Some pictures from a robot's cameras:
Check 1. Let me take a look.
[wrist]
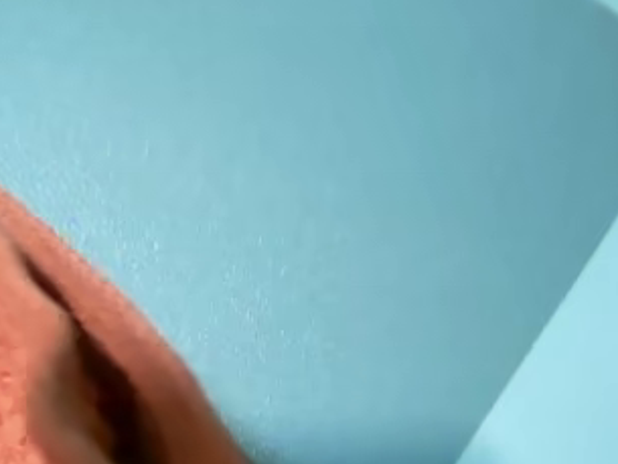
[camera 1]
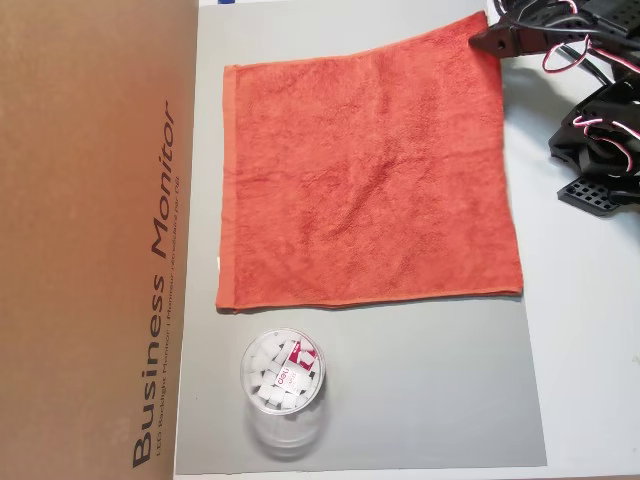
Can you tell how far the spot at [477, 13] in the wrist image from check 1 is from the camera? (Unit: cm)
Around 13.4 centimetres.
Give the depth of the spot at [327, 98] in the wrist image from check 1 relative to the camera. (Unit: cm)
About 12.6 centimetres from the camera.
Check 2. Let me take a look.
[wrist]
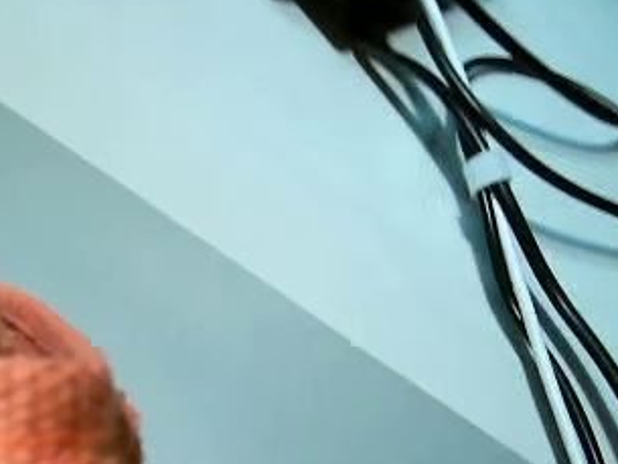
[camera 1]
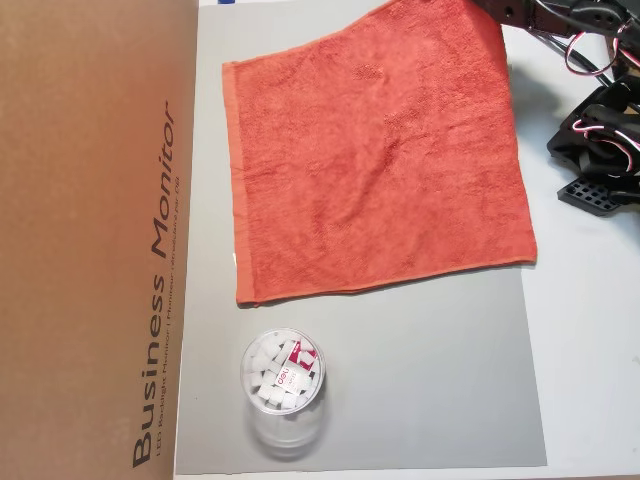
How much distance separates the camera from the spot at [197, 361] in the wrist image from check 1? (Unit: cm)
Somewhere near 11.3 centimetres.
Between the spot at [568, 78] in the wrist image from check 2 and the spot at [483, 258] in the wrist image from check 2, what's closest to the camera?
The spot at [483, 258] in the wrist image from check 2 is closer to the camera.
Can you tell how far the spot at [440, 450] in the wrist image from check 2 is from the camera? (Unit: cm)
It's 20.9 centimetres away.
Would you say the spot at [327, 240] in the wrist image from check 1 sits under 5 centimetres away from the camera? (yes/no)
No.
